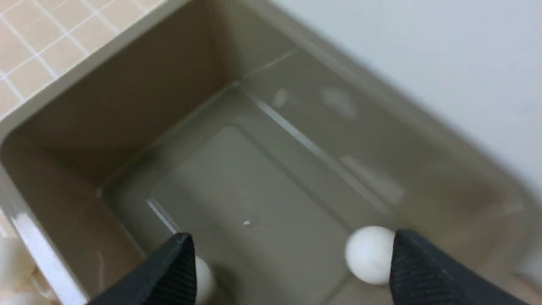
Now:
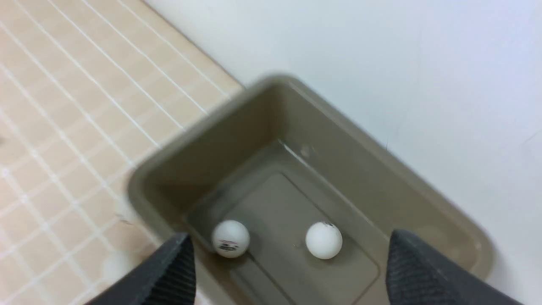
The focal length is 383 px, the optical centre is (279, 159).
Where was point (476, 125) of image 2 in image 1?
out of view
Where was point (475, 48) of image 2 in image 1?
out of view
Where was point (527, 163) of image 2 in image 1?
out of view
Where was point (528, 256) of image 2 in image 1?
out of view
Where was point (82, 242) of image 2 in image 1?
out of view
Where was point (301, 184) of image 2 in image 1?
[260, 141]
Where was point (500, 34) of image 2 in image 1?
out of view
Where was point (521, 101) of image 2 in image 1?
out of view
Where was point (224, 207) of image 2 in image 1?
[156, 176]
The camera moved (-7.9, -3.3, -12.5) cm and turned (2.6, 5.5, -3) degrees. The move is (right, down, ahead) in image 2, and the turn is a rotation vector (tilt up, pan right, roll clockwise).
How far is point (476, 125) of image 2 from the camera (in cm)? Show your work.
Match in image 1: out of view, so can't triangulate
Depth ≈ 30.2 cm
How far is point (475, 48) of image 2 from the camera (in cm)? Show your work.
Match in image 1: out of view, so can't triangulate
Depth ≈ 26.1 cm
